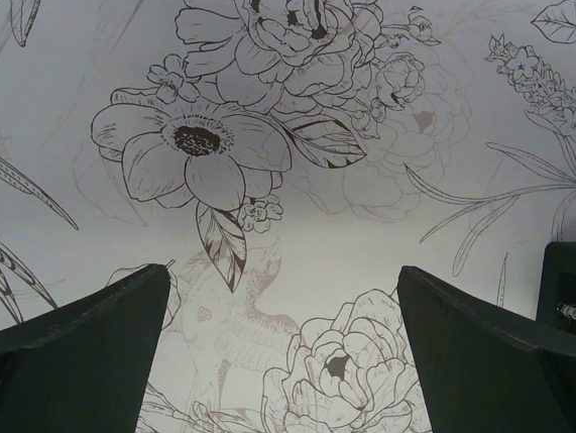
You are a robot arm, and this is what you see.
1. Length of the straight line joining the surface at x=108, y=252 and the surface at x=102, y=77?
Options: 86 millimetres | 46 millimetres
86 millimetres
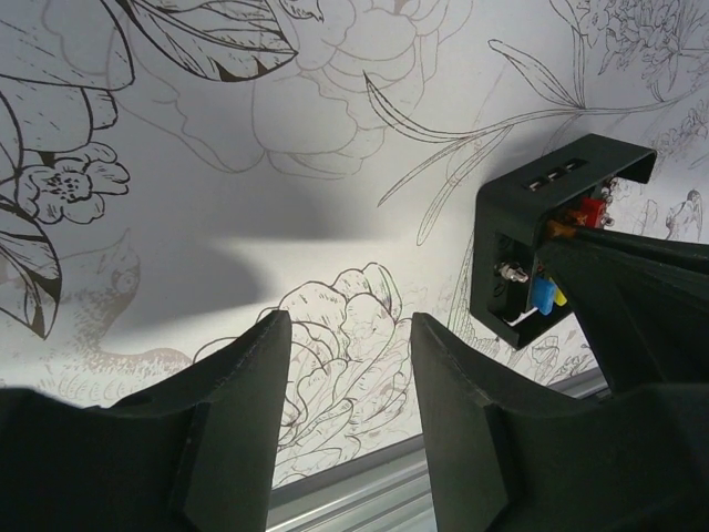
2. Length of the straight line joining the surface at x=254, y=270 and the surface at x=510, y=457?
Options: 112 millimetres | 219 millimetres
112 millimetres
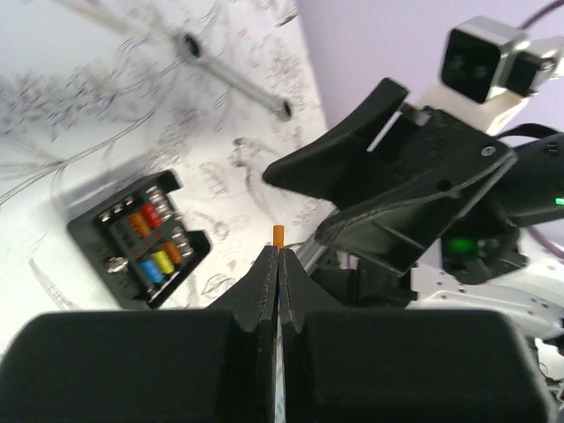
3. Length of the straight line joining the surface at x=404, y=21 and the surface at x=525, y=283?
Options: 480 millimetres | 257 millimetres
480 millimetres
